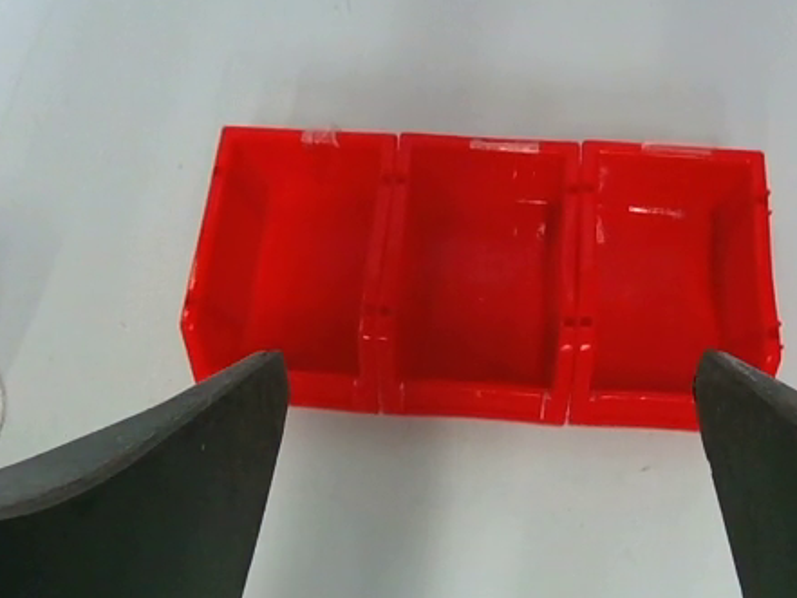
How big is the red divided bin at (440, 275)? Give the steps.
Real size ~ 36.1 cm
Edge pixels: (194, 266), (772, 291)
Size in pixels = sqrt((772 - 194)**2 + (291 - 266)**2) = 579 px
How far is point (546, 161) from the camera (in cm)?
47.1
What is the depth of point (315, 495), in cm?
47.5
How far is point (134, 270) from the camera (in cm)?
52.7
